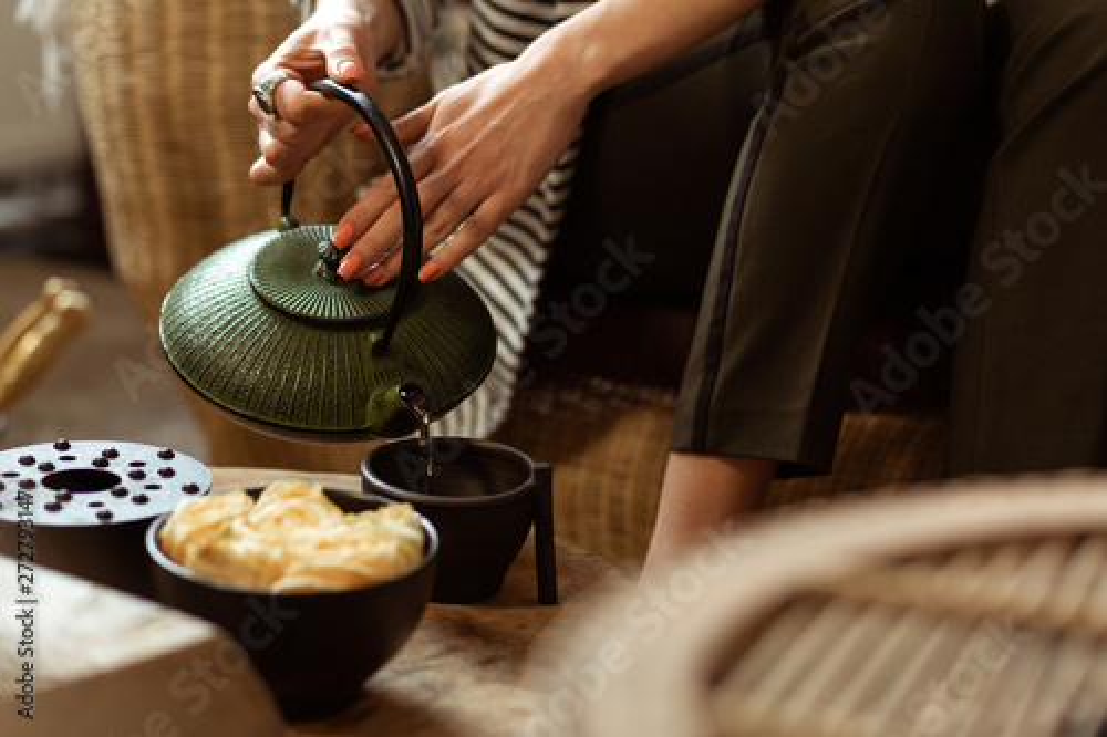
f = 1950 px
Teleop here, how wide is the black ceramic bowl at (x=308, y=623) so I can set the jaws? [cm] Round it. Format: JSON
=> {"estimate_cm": 11}
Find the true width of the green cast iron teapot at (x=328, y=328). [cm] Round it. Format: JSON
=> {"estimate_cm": 17}
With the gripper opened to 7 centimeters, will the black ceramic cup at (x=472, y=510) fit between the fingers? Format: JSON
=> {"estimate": false}
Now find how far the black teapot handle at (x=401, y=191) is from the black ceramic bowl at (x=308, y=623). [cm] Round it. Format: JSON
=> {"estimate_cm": 25}
